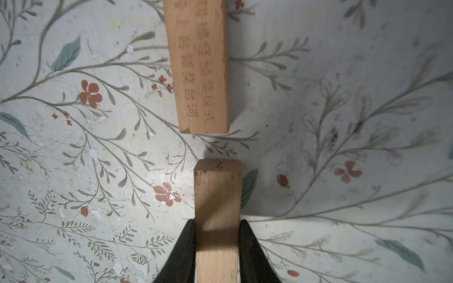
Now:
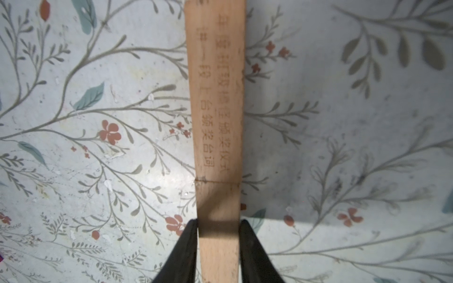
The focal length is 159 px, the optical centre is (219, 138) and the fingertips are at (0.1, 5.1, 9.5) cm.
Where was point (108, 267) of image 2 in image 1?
[100, 246]
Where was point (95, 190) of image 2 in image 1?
[80, 161]
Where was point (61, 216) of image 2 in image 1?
[49, 193]
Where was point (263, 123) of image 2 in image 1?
[250, 69]
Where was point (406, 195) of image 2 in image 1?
[408, 141]
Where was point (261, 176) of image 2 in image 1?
[251, 132]
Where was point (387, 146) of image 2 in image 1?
[386, 84]
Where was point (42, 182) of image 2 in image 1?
[26, 156]
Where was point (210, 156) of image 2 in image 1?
[193, 104]
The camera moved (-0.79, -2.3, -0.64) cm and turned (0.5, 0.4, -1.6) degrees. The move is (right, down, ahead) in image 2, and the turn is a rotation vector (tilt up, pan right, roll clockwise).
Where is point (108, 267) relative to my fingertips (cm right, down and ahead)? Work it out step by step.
Match in image 1: (100, 246)
Lens distortion: small, but non-square pixels can throw off triangulation
Depth by eye ≈ 14.8 cm
Right of the camera ≈ -10.3 cm
Down from the camera ≈ 11.2 cm
Offset = (right, down, depth) - fingertips = (-10.3, 11.2, 14.8) - (0.1, 5.1, 9.5) = (-10.4, 6.1, 5.3) cm
If I closed now, would that point be between the fingertips? no
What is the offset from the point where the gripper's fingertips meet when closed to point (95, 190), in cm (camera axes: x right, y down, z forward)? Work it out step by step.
Match in image 1: (80, 161)
Lens distortion: small
Without the rotation = (80, 161) rotated by (-0.5, -0.4, 1.6) degrees = (77, 159)
Disparity in y = 159 - 190 = -31 px
Pixels from centre = 159 - 138 = 21 px
Depth = (focal length * move down - pixels from centre * move ahead) / disparity = (159 * (-2.3) - 21 * (-0.64)) / (-31) = (-365.7 - (-13.44)) / (-31) = -352.26 / (-31) = 11.4 cm
Right of the camera ≈ -8.9 cm
Down from the camera ≈ 3.5 cm
Offset = (right, down, depth) - fingertips = (-8.9, 3.5, 11.4) - (0.1, 5.1, 9.5) = (-9.0, -1.6, 1.9) cm
If I closed now, would that point be between the fingertips? no
